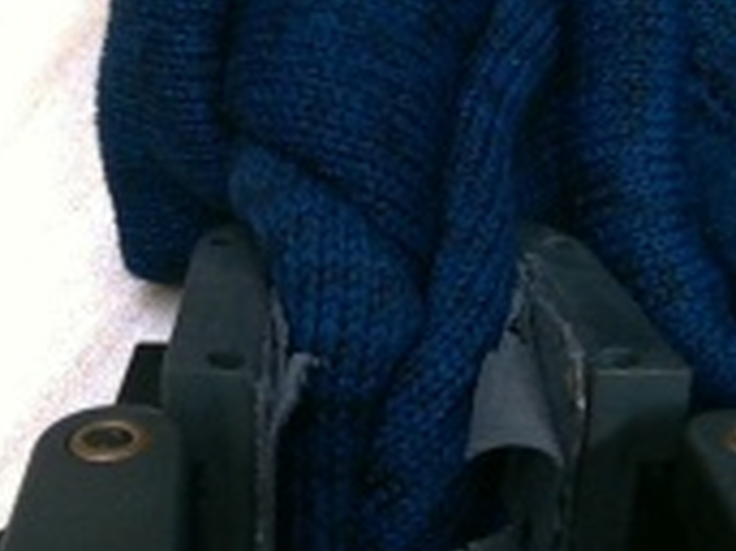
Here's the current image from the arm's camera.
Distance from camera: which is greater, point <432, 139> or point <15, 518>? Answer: I think point <432, 139>.
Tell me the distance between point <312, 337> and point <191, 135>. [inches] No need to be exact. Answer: It's about 1 inch.
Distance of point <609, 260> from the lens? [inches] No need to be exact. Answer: Depth: 4 inches.
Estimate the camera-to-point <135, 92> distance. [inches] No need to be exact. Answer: I'd say 4 inches.
